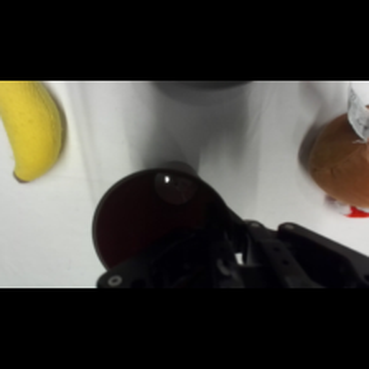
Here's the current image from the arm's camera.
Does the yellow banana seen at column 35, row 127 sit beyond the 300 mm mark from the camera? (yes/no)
no
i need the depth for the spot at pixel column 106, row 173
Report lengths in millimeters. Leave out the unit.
262
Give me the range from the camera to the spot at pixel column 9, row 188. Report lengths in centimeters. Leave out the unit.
26.7
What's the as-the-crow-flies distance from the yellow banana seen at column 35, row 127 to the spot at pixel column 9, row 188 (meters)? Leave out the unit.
0.119
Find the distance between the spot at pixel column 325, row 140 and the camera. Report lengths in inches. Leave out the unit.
8.6
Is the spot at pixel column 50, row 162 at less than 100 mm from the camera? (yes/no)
no
